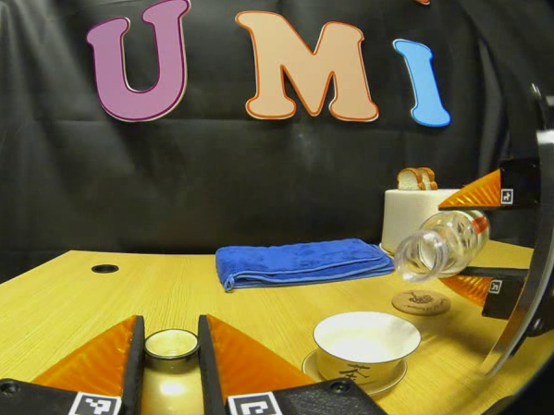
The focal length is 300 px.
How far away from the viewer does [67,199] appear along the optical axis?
557mm

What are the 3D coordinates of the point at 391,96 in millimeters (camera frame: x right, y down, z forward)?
(326, -307, 693)

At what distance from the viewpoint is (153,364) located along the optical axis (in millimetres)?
103

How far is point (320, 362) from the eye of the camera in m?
0.20

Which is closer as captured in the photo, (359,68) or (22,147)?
(22,147)

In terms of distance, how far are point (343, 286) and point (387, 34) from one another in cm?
73.8

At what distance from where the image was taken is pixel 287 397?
7.4 centimetres

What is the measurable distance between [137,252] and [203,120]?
0.38m

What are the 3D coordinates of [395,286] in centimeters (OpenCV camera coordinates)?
(20.9, 14.7, 45.7)

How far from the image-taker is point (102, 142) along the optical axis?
565mm

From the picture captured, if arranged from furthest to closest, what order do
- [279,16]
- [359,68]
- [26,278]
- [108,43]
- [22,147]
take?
1. [359,68]
2. [279,16]
3. [108,43]
4. [22,147]
5. [26,278]

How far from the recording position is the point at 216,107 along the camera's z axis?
1.980 ft

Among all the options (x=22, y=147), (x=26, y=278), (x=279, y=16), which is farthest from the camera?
(x=279, y=16)

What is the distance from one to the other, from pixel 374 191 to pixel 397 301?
391 millimetres

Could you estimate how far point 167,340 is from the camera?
117 millimetres

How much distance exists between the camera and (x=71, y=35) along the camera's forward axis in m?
0.49

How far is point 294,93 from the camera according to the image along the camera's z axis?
63.0cm

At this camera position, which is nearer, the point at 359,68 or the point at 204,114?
the point at 204,114

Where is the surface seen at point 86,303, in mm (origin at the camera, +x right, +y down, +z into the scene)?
(-243, 156, 319)

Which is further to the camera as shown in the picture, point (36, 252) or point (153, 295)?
point (36, 252)

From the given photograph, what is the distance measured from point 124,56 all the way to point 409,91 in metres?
0.73

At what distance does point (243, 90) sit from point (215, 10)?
255mm

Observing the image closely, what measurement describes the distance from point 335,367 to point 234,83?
0.62 m
